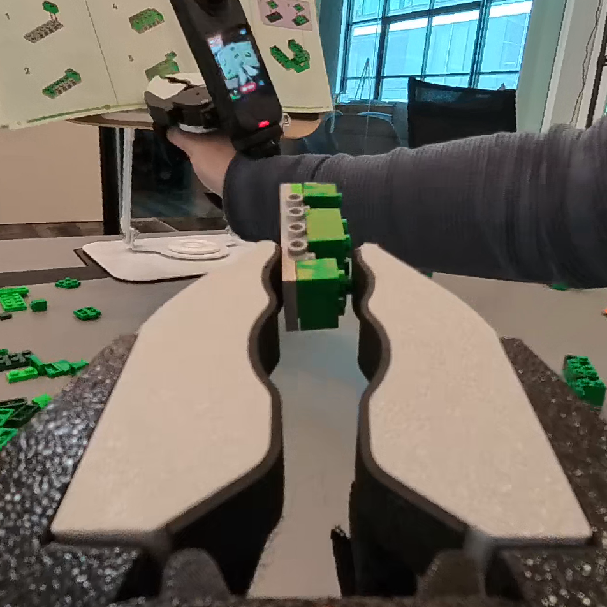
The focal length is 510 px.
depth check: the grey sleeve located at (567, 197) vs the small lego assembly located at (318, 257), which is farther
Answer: The grey sleeve
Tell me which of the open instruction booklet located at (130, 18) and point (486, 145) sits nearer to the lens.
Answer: Point (486, 145)
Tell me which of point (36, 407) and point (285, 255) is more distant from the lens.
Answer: Point (36, 407)
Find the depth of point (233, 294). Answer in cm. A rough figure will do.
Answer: Roughly 11 cm
